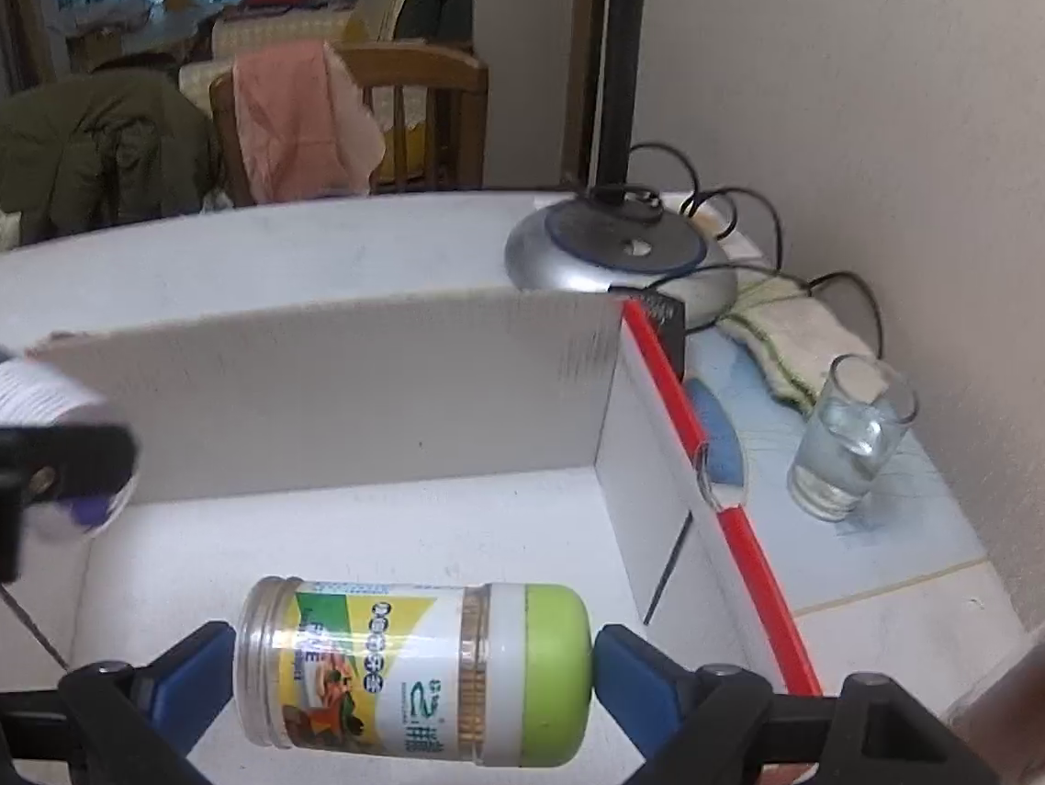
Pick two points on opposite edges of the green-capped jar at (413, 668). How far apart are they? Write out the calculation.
Real span ≈ 3.5 cm
Edge pixels: (411, 757), (416, 587)
Span in pixels = sqrt((416 - 411)^2 + (757 - 587)^2) = 170 px
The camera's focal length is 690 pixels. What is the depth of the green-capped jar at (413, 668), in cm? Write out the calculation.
Depth = focal length * real span / span in pixels = 690 * 3.5 / 170 = 14.2 cm
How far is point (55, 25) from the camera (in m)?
2.441
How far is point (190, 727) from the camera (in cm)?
10.8
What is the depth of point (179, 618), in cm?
29.9
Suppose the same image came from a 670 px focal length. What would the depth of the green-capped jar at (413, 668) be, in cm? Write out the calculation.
Depth = focal length * real span / span in pixels = 670 * 3.5 / 170 = 13.8 cm
